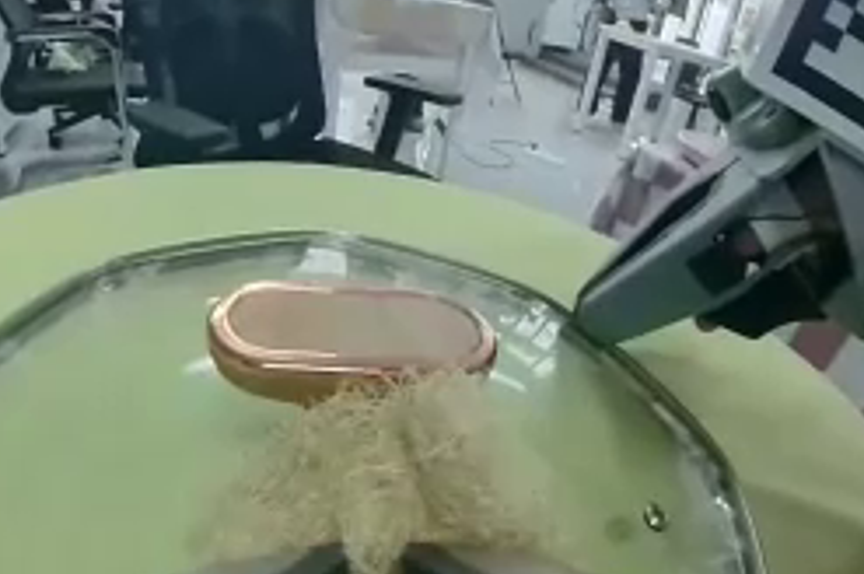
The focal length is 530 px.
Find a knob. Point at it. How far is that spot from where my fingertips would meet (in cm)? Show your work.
Where the fingertips would meet: pixel (401, 533), depth ≈ 11.0 cm
Knob: pixel (348, 337), depth ≈ 13.0 cm
Forward = object depth - fingertip depth = 13.0 - 11.0 = 2.0 cm
Right of the fingertips ≈ -1.2 cm
Down from the fingertips ≈ -4.2 cm
Distance = sqrt(forward^2 + right^2 + down^2) = sqrt(2.0^2 + (-1.2)^2 + (-4.2)^2) = 4.8 cm
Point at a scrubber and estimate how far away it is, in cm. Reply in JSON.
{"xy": [372, 463], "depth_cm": 12.0}
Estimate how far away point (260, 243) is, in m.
0.282
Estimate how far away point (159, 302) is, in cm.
24.1
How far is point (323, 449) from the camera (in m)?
0.123
